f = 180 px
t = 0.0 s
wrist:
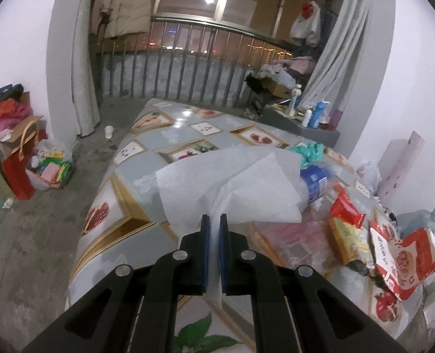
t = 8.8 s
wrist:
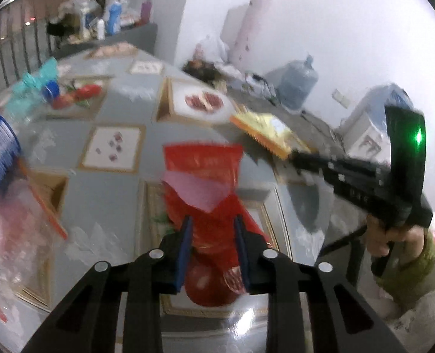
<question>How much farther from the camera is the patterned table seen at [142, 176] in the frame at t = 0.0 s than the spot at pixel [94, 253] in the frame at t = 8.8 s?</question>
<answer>0.144 meters</answer>
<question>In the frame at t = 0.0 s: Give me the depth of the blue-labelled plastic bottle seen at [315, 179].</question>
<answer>about 0.240 meters</answer>
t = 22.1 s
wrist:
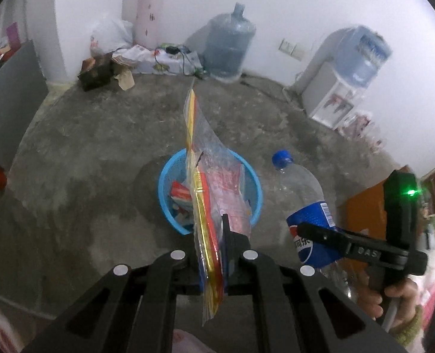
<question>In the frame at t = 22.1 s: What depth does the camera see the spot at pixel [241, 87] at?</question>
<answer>about 1.006 meters</answer>
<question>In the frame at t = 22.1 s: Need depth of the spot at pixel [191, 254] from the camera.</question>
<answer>about 0.084 meters</answer>
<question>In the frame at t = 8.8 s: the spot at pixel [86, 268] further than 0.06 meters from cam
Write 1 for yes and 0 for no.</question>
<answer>1</answer>
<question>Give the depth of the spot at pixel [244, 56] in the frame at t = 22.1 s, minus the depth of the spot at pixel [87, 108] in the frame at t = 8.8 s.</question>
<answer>0.719 meters</answer>
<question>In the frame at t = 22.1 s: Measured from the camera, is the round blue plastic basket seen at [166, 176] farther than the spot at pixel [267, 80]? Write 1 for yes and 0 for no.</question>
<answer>0</answer>
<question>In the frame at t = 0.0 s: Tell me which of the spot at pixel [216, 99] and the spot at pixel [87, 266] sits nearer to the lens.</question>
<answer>the spot at pixel [87, 266]</answer>
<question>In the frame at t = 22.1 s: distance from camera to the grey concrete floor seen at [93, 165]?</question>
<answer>about 0.582 meters</answer>
